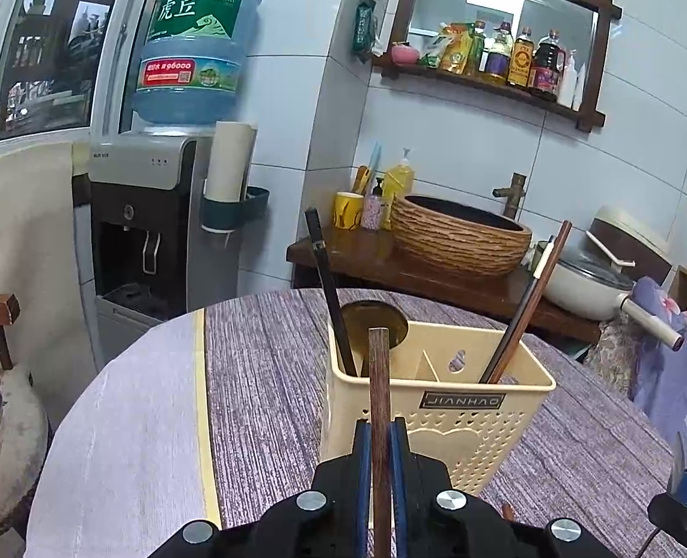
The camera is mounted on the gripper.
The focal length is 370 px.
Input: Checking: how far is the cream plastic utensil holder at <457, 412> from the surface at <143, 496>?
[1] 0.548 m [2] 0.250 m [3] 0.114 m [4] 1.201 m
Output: [2]
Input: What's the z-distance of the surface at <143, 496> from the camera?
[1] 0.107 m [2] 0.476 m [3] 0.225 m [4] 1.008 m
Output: [3]
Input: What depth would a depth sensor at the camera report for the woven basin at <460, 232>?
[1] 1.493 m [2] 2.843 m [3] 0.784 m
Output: [3]
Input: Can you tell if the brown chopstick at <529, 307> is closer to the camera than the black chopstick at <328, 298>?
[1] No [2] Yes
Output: [1]
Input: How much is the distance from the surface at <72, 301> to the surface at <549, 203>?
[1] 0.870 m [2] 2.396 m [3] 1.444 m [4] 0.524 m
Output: [3]
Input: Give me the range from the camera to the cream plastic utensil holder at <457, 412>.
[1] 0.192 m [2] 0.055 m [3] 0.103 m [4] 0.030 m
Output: [1]
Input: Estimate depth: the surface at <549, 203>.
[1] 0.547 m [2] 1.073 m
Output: [2]
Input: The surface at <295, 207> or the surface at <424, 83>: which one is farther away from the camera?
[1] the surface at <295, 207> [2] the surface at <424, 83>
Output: [2]
